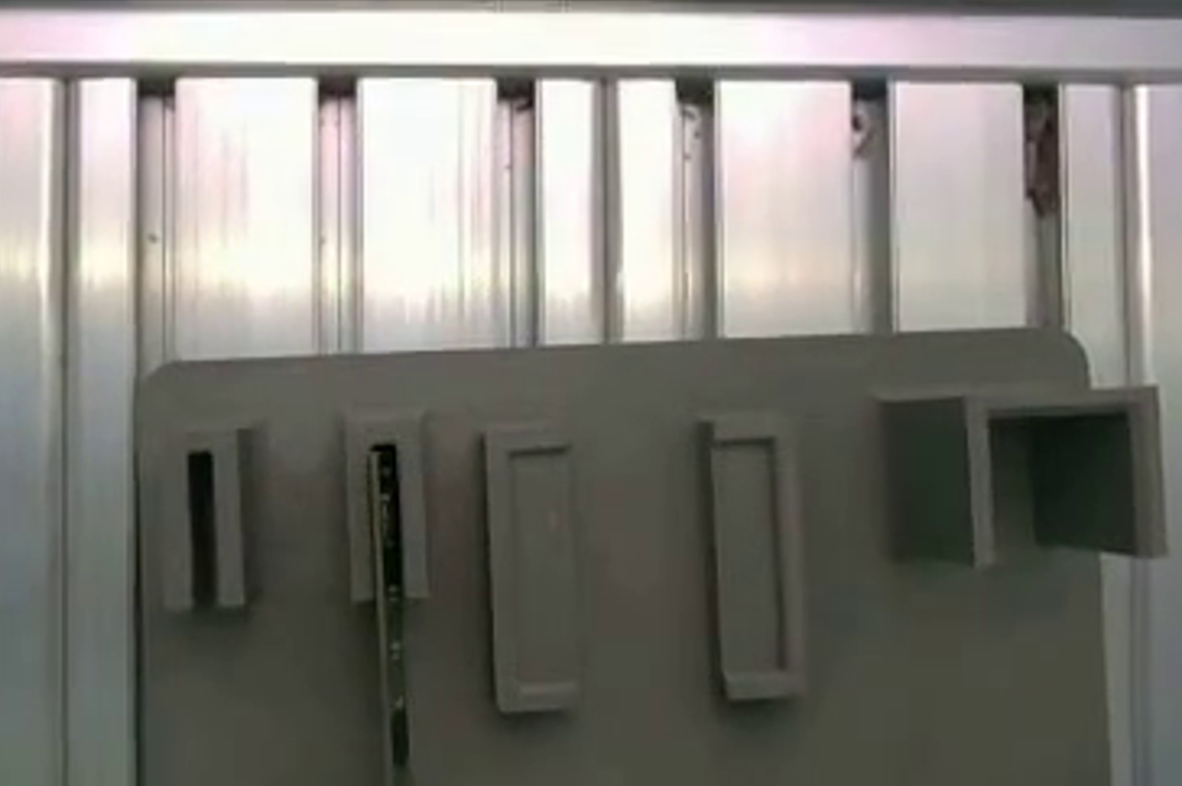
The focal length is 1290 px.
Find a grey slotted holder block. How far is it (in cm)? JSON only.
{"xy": [943, 709], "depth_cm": 27.7}
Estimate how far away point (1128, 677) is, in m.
0.287
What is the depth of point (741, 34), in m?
0.288
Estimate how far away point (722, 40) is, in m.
0.288
